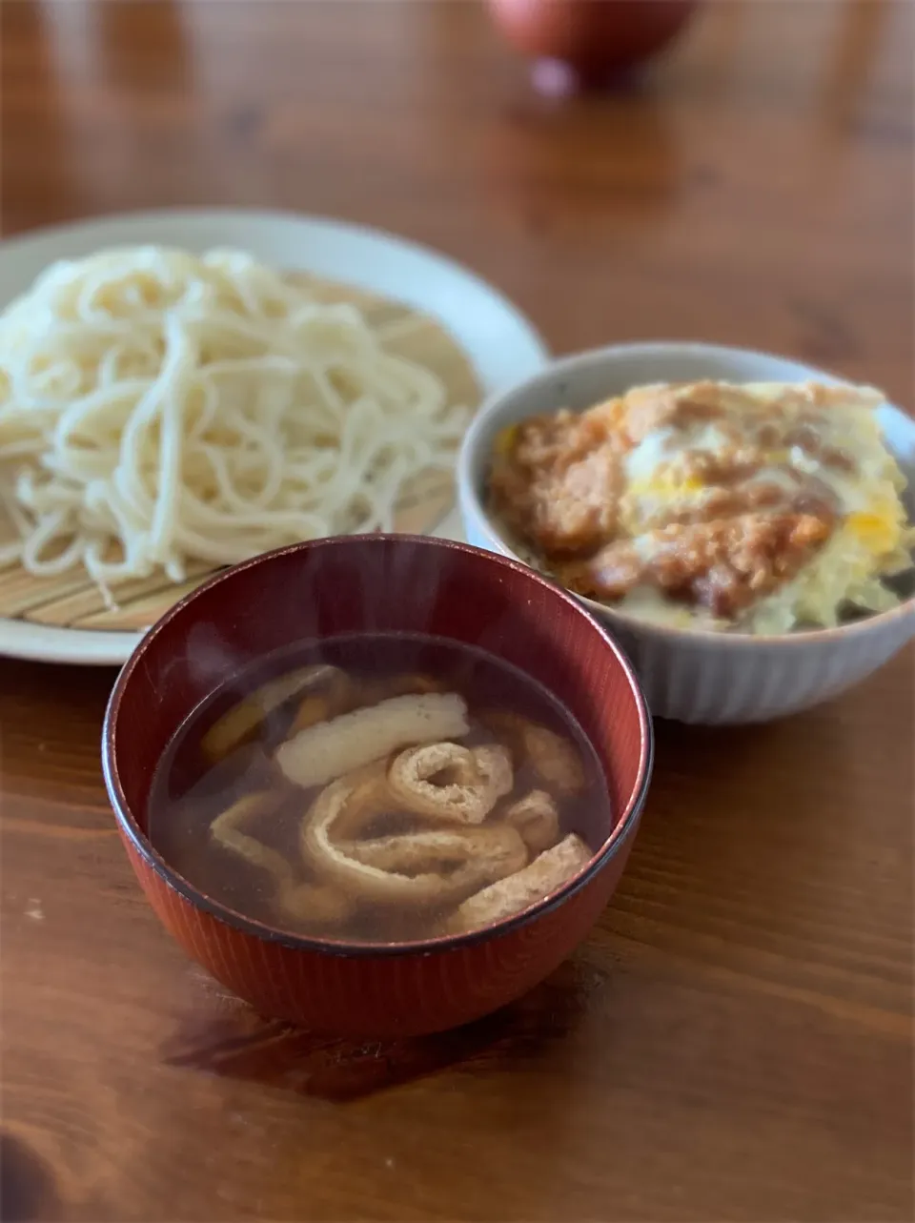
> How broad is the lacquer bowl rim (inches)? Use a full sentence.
The span of the lacquer bowl rim from edge to edge is 4.4 in.
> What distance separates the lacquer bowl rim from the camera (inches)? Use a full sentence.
Seen from the camera, the lacquer bowl rim lies at a depth of 12.9 in.
